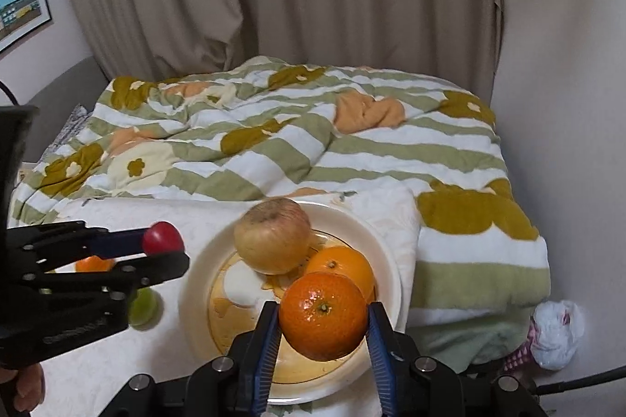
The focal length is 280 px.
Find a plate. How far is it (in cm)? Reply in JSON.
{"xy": [319, 379], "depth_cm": 20.9}
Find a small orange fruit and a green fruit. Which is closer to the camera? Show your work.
Small orange fruit: pixel (321, 308), depth: about 10.1 cm
Green fruit: pixel (145, 304), depth: about 24.5 cm
Depths: 10.1 < 24.5
Closer: small orange fruit
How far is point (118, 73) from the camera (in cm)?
114.1
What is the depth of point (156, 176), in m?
0.72
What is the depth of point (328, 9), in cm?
93.6
